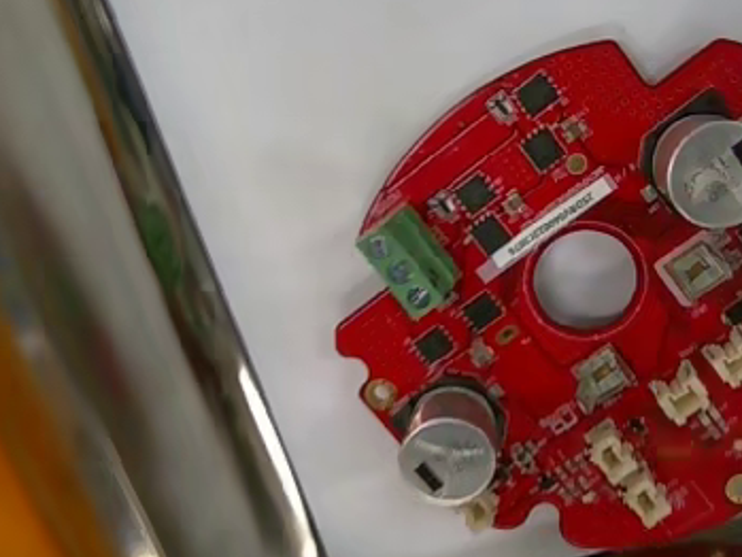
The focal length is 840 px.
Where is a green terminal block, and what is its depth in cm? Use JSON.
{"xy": [411, 262], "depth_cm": 13.5}
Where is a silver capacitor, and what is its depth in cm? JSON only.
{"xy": [453, 441], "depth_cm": 13.6}
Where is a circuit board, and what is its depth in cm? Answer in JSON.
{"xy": [719, 375], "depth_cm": 14.1}
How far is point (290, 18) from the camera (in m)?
0.132
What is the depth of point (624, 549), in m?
0.176
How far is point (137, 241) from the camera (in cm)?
14.1
